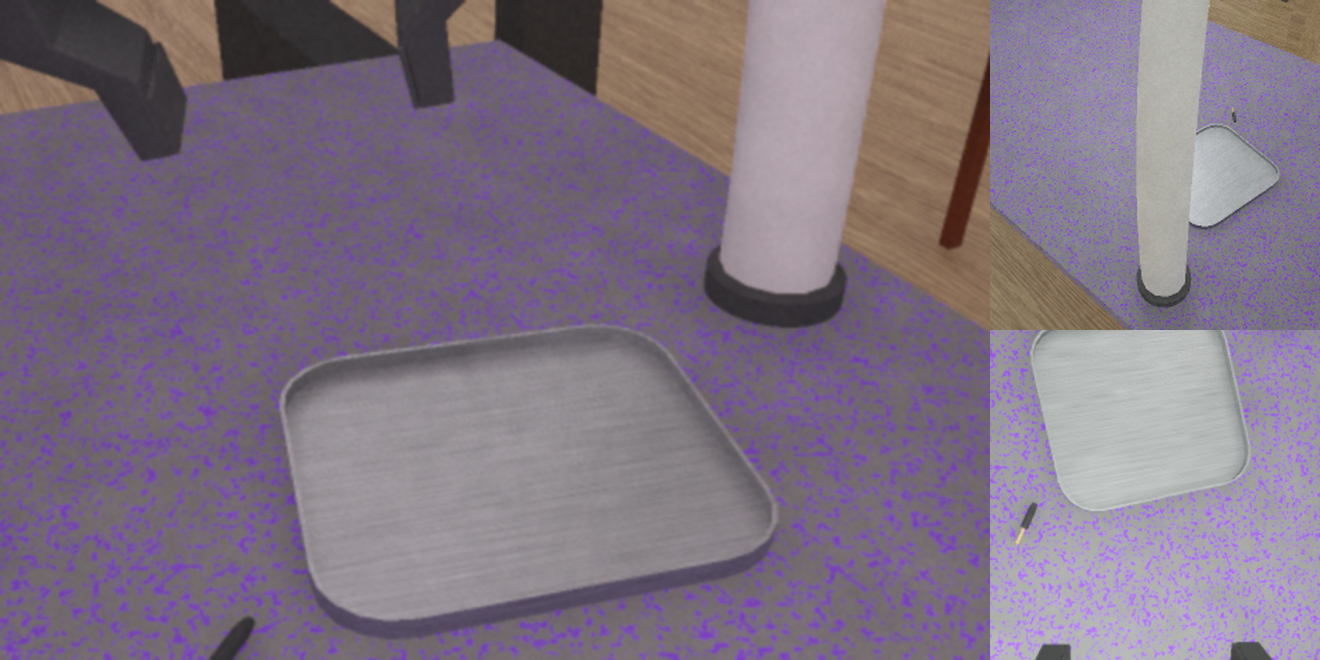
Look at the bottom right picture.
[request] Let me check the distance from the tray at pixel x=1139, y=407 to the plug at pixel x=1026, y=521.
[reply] 17.7 centimetres.
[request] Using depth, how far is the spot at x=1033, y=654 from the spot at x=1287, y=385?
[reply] 43.2 centimetres.
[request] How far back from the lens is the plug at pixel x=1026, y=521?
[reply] 36.0 centimetres.
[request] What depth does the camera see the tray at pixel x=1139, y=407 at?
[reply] 41.5 centimetres.
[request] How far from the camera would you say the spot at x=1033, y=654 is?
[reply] 35.4 centimetres.
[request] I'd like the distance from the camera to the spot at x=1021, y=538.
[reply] 36.0 centimetres.
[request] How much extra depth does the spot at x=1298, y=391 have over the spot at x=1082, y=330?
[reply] 7.5 centimetres.
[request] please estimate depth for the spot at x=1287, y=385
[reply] 47.8 centimetres.
